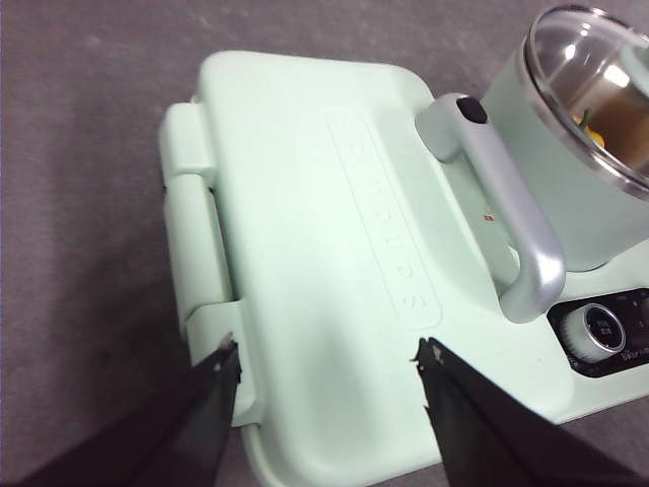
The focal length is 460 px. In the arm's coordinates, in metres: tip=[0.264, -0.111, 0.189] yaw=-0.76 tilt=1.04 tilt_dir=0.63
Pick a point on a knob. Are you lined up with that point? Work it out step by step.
Knob: pixel (593, 335)
Where the gripper would land if lowered vertically: (272, 442)
Offset right in the picture ≈ 0.194 m
Offset up in the picture ≈ 0.076 m
Picture right, in the arm's axes = (cos(yaw), sin(yaw)) = (cos(-0.76), sin(-0.76)) = (0.725, -0.689)
Picture up, in the arm's axes = (-sin(yaw), cos(yaw)) = (0.689, 0.725)
Move = offset right * picture right + offset up * picture up = 0.194 * (0.725, -0.689) + 0.076 * (0.689, 0.725) = (0.193, -0.079) m
Goal = tip + move = (0.264, -0.111) + (0.193, -0.079) = (0.457, -0.190) m
Length of the move = sqrt(0.193^2 + (-0.079)^2) = 0.209 m
Lined up (within 0.02 m)? 0.209 >= 0.02, so no
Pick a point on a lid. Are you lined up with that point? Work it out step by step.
Lid: pixel (600, 114)
Where the gripper would land if lowered vertically: (272, 442)
Offset right in the picture ≈ 0.213 m
Offset up in the picture ≈ 0.226 m
Picture right, in the arm's axes = (cos(yaw), sin(yaw)) = (cos(-0.76), sin(-0.76)) = (0.725, -0.689)
Picture up, in the arm's axes = (-sin(yaw), cos(yaw)) = (0.689, 0.725)
Move = offset right * picture right + offset up * picture up = 0.213 * (0.725, -0.689) + 0.226 * (0.689, 0.725) = (0.310, 0.017) m
Goal = tip + move = (0.264, -0.111) + (0.310, 0.017) = (0.574, -0.094) m
Length of the move = sqrt(0.310^2 + 0.017^2) = 0.310 m
Lined up (within 0.02 m)? 0.310 >= 0.02, so no
